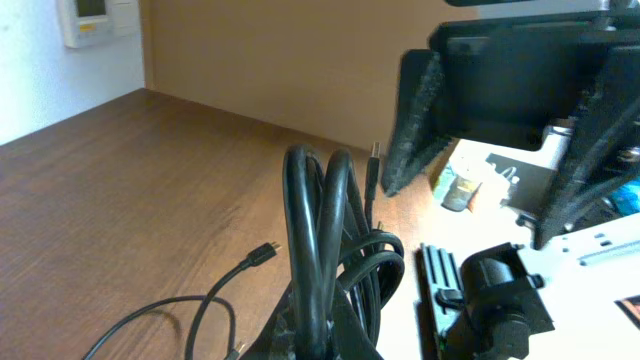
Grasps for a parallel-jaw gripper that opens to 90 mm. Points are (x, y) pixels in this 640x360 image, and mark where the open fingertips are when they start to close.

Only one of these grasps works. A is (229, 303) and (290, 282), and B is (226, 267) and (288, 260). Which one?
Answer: B

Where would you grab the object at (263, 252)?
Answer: [[226, 269], [282, 254]]

